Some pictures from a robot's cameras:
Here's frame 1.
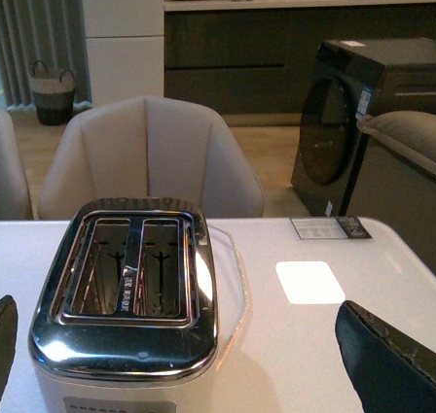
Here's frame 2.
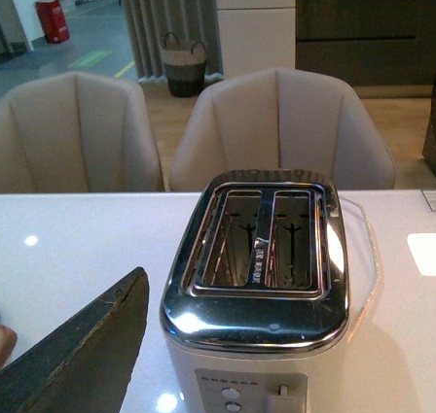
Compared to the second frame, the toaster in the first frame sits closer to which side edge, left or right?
left
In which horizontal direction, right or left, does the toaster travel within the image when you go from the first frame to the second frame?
right
